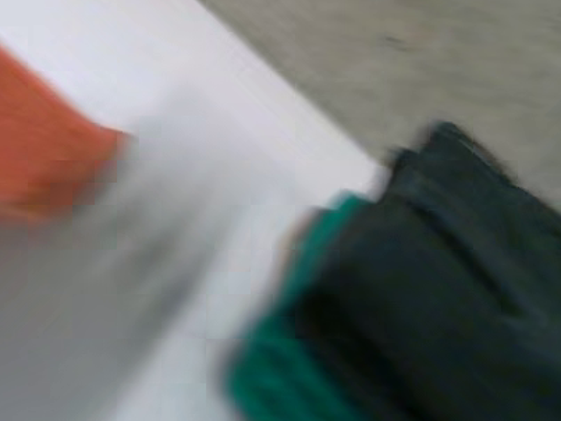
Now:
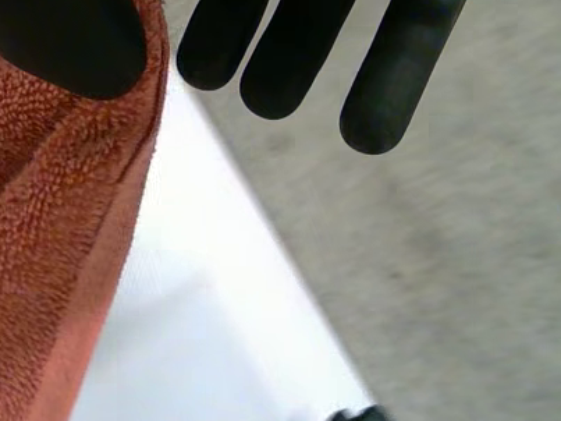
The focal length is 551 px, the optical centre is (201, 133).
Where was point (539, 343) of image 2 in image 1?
[560, 58]
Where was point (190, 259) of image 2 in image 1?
[171, 76]
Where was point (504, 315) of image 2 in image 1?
[518, 42]
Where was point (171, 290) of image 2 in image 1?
[162, 106]
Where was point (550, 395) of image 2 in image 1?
out of view
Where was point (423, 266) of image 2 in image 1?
[421, 21]
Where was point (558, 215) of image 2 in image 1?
out of view
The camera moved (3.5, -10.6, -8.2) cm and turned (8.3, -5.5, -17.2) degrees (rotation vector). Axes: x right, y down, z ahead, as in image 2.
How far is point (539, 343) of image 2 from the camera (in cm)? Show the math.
Match in image 1: (560, 58)
Lens distortion: small
Without the rotation = (560, 58) rotated by (-8.3, 5.5, 17.2) degrees = (637, 261)
Shift in x = 637 - 539 = 98 px
Pixels from centre = 637 - 201 = 436 px
Depth = (focal length × move right - pixels from centre × move ahead) / shift = (551 × 3.5 - 436 × (-8.2)) / 98 = (1928.5 - (-3575.2)) / 98 = 5503.7 / 98 = 56.2 cm
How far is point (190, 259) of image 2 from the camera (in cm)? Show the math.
Match in image 1: (171, 76)
Lens distortion: small
Without the rotation = (171, 76) rotated by (-8.3, 5.5, 17.2) degrees = (229, 156)
Shift in y = 156 - 259 = -103 px
Pixels from centre = 156 - 133 = 23 px
Depth = (focal length × move down - pixels from centre × move ahead) / shift = (551 × (-10.6) - 23 × (-8.2)) / (-103) = (-5840.6 - (-188.6)) / (-103) = -5652 / (-103) = 54.9 cm
